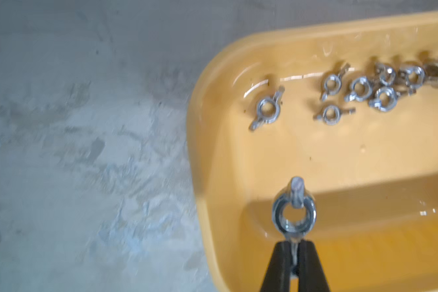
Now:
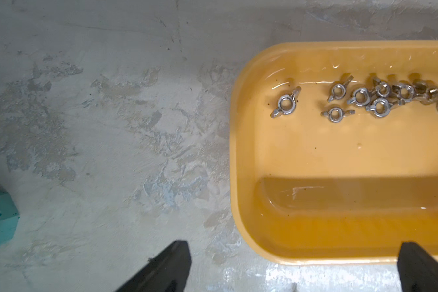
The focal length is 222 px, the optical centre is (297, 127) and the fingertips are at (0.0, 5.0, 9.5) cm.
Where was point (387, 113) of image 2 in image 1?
[393, 105]
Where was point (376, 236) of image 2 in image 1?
[393, 259]
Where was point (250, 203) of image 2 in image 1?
[236, 238]
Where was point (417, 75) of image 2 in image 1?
[427, 53]
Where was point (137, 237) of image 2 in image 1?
out of view
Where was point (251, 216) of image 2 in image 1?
[239, 256]
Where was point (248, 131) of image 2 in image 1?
[222, 150]
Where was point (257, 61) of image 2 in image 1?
[221, 63]
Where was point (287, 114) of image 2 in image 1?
[271, 122]
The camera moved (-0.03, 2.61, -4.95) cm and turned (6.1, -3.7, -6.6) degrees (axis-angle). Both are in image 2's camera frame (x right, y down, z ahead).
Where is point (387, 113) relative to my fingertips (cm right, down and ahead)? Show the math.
Match in image 1: (393, 105)
Lens distortion: small
Without the rotation = (393, 105) rotated by (-6.1, 3.7, 6.6) degrees = (411, 141)
Parallax in y = 141 - 113 = 28 px
Pixels from centre = 141 - 127 = 14 px
Depth = (focal length * move down - pixels from centre * move ahead) / parallax = (222 * 2.61 - 14 * (-4.95)) / 28 = (579.42 - (-69.3)) / 28 = 648.72 / 28 = 23.2 cm
Right of the camera = (x - centre x) * depth / focal length = (387 - 297) * 23.2 / 222 = 9.4 cm
Down from the camera = (y - centre y) * depth / focal length = (113 - 127) * 23.2 / 222 = -1.5 cm
From the fingertips = (right, down, depth) - fingertips = (9.4, -1.5, 23.2) - (0.0, 5.0, 9.5) = (9.4, -6.5, 13.7) cm
Between the fingers? no
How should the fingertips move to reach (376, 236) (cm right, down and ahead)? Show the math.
Match in image 1: (393, 259)
Lens distortion: small
Without the rotation = (393, 259) rotated by (-6.1, 3.7, 6.6) degrees = (400, 311)
Parallax in y = 311 - 236 = 75 px
Pixels from centre = 311 - 127 = 184 px
Depth = (focal length * move down - pixels from centre * move ahead) / parallax = (222 * 2.61 - 184 * (-4.95)) / 75 = (579.42 - (-910.8)) / 75 = 1490.22 / 75 = 19.9 cm
Right of the camera: about 7.1 cm
Down from the camera: about 9.2 cm
From the fingertips = (right, down, depth) - fingertips = (7.1, 9.2, 19.9) - (0.0, 5.0, 9.5) = (7.1, 4.2, 10.4) cm
Between the fingers? no
